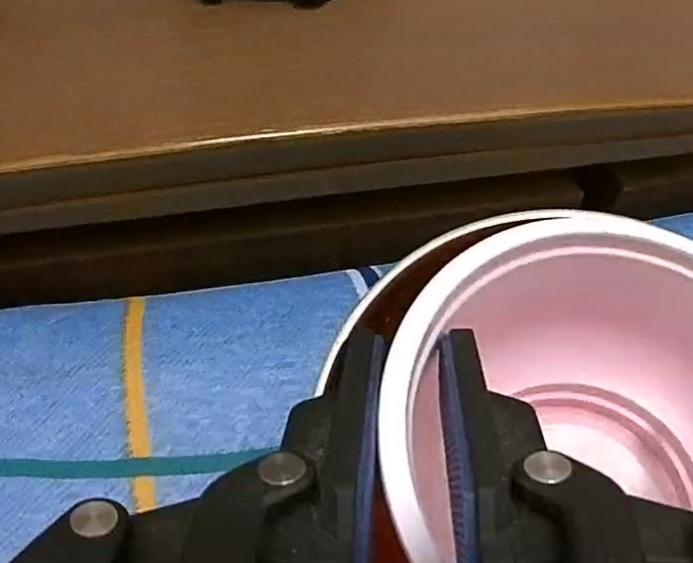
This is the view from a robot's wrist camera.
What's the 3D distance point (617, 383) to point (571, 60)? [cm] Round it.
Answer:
13 cm.
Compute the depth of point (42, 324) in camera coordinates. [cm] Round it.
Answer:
19 cm.
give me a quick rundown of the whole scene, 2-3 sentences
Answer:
A black gripper has its two jaws on either side of the rim of a pink bowl with a white edge. Behind and below that bowl is a dark reddish-brown dish with a pale rim, on a blue cloth with yellow and teal stripes. A brown wooden piece of furniture runs across the back.
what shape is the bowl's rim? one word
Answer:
Round
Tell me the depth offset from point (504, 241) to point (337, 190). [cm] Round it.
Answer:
7 cm.
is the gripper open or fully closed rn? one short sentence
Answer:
It's partly open, with its jaws on either side of a bowl's rim.
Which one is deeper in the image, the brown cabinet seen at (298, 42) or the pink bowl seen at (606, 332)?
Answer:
The brown cabinet.
